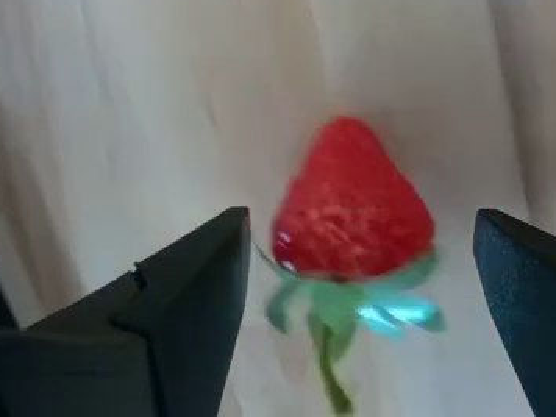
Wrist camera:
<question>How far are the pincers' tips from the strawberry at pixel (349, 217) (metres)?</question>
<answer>~0.015m.</answer>
